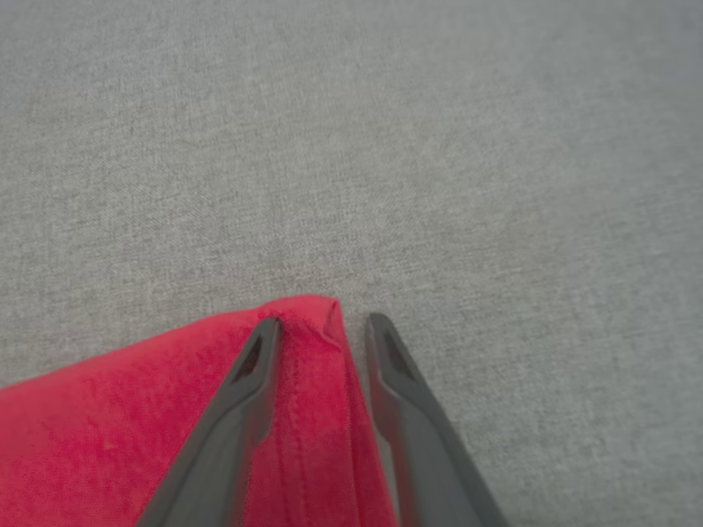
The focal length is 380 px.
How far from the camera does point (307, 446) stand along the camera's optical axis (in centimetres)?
9.6

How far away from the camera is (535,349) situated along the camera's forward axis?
9.4cm

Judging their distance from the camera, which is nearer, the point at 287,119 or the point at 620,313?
the point at 620,313

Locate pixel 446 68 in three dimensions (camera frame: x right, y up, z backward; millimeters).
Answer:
(27, 56, -117)

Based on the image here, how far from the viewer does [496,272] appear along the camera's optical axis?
0.327ft

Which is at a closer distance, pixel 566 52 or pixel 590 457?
pixel 590 457

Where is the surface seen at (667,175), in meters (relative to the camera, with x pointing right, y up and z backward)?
(0.082, 0.023, -0.106)

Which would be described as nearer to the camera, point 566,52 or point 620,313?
point 620,313

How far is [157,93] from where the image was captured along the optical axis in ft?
0.407

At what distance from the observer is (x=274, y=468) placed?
0.095 metres

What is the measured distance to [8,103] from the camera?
0.130 metres

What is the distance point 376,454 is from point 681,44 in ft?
0.474

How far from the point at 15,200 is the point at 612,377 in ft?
0.587

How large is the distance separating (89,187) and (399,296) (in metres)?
0.101

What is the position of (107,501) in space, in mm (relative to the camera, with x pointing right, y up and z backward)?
(-65, -63, -91)

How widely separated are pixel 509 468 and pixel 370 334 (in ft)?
0.141

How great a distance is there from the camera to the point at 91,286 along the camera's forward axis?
0.104 meters

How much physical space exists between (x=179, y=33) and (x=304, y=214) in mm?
85

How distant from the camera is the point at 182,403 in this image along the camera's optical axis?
100 mm

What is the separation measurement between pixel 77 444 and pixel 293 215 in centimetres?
8.8

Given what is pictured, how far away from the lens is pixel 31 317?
4.02 inches
